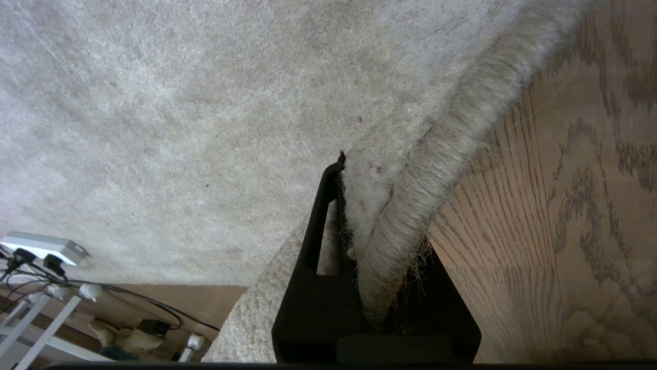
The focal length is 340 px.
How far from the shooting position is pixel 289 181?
1.177 ft

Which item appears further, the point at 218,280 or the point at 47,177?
the point at 218,280

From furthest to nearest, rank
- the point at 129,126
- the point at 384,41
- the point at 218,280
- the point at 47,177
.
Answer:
the point at 218,280
the point at 47,177
the point at 129,126
the point at 384,41

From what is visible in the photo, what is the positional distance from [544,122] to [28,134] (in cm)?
58.1

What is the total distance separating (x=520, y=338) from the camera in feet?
1.593

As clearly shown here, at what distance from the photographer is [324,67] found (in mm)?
249

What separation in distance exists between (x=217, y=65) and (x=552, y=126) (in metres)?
0.260

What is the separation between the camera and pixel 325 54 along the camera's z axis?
24.1 cm

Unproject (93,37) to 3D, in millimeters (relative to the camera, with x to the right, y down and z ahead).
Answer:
(-202, -126, 286)

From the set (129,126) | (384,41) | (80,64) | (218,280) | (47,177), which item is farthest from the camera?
(218,280)

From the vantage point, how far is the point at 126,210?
1.718ft

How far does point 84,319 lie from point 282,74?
1.753 m

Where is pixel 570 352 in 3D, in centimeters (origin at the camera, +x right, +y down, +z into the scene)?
(34.5, 24.0, 47.2)

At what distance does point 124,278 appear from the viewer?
0.819m

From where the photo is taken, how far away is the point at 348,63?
242mm

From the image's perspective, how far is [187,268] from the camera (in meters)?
0.634

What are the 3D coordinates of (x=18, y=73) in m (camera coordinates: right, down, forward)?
(-0.324, -0.116, 0.348)

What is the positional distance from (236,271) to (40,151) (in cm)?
33.0

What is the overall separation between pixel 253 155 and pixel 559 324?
1.446 ft

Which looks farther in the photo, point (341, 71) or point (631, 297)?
point (631, 297)

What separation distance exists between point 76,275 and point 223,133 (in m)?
0.898

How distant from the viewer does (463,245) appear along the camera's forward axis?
36.8 centimetres

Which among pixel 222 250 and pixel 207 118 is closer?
pixel 207 118
